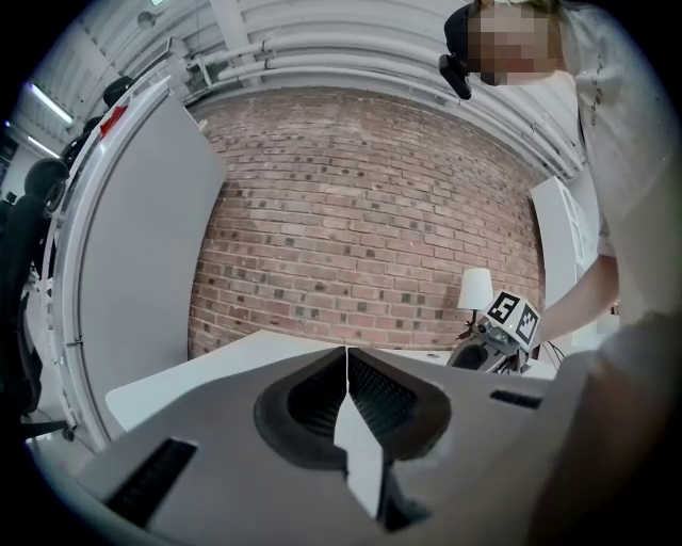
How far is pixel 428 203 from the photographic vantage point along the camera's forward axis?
2.425 ft

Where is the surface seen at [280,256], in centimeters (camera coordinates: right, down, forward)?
(-26.7, -6.3, 67.5)

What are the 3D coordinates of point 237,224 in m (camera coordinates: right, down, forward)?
(-0.509, -0.226, 0.685)

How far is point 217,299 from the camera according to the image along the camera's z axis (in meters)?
0.64

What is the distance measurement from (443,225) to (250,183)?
1021mm

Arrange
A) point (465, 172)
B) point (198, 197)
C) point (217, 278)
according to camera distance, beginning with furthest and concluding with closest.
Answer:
point (465, 172) → point (217, 278) → point (198, 197)

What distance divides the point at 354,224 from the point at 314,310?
1.364 ft

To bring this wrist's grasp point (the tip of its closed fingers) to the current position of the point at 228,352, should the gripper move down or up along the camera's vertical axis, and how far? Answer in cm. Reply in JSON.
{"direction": "down", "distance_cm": 16.9}

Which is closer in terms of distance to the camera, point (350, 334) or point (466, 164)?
point (350, 334)

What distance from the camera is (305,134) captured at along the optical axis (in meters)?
0.77

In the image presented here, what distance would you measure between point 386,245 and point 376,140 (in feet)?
2.17

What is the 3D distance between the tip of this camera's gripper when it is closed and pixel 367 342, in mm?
597

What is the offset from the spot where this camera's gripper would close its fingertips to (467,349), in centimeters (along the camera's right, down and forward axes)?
(22.8, 9.4, 13.0)

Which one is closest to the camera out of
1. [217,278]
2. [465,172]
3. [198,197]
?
[198,197]

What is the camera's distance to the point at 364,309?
66.1 centimetres

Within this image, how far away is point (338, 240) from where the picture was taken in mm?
694

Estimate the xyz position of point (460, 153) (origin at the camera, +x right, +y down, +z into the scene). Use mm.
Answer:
(825, -820, 813)

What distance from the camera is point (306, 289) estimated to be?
662mm

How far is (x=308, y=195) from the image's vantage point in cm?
71.6

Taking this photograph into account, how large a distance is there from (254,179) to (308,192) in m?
0.32

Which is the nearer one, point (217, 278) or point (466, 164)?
point (217, 278)

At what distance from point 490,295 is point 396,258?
0.44m

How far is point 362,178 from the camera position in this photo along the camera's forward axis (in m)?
0.74

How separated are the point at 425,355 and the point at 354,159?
1.00 meters

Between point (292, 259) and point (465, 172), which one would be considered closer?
point (292, 259)

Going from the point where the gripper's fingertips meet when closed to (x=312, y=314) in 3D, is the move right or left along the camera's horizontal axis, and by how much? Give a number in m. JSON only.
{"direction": "left", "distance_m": 0.130}

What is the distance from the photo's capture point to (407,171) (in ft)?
2.49
